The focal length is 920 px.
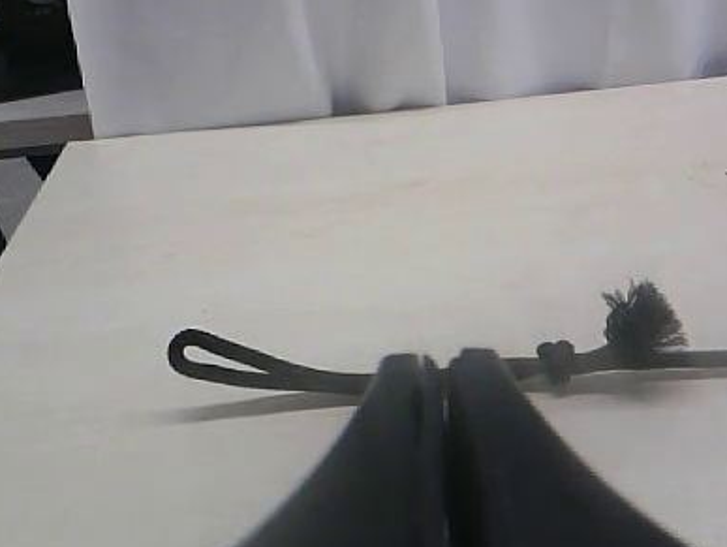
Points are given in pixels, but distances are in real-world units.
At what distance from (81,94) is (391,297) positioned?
16.35 inches

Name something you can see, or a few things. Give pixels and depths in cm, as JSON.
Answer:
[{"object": "tuft", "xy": [645, 318], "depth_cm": 43.2}]

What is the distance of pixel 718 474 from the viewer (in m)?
0.361

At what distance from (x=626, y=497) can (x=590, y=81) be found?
408mm

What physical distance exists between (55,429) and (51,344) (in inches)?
2.61

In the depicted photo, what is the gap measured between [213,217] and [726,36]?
0.407 meters

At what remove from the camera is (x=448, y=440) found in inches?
3.87

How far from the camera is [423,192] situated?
1.890ft

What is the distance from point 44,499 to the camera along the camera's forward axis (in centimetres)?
39.5

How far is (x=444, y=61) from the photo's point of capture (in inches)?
26.29

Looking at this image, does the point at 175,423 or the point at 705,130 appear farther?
the point at 705,130

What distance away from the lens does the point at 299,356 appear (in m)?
0.453

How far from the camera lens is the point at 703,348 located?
42.3cm

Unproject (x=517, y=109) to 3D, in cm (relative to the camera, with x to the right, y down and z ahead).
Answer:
(11.3, -12.0, 66.8)

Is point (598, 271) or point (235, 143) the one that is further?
point (235, 143)

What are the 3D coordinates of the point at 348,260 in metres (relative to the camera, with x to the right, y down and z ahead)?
(-0.008, -0.007, 0.521)

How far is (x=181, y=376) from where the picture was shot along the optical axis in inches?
17.71
